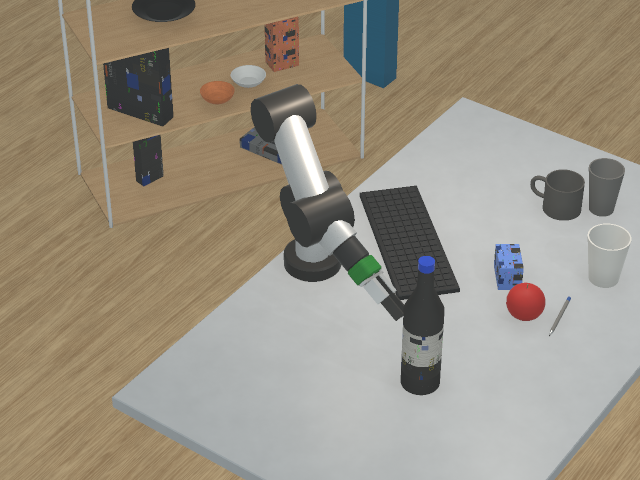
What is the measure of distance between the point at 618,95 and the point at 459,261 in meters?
2.316

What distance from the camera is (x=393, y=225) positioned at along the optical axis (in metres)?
3.470

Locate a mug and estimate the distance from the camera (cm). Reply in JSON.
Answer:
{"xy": [561, 194], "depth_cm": 346.9}

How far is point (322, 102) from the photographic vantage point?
5.439m

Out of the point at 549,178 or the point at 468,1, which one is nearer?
the point at 549,178

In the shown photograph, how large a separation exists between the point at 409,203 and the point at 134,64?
1.509m

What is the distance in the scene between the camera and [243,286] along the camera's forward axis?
3339 mm

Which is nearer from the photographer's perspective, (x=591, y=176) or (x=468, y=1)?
(x=591, y=176)

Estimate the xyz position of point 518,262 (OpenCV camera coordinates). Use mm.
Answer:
(405, 46, 3308)

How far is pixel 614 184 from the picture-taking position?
136.16 inches

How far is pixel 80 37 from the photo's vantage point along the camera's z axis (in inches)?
185.24

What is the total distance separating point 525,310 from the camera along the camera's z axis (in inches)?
126.44

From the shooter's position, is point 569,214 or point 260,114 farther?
point 569,214

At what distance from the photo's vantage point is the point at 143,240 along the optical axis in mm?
4918

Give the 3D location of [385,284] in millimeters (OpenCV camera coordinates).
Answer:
(127, 86, 3140)

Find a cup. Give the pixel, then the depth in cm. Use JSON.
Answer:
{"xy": [604, 185], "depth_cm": 345.8}

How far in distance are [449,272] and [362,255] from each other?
0.298 metres

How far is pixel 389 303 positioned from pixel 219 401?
1.232 ft

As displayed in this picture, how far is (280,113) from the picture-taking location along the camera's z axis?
10.531 feet
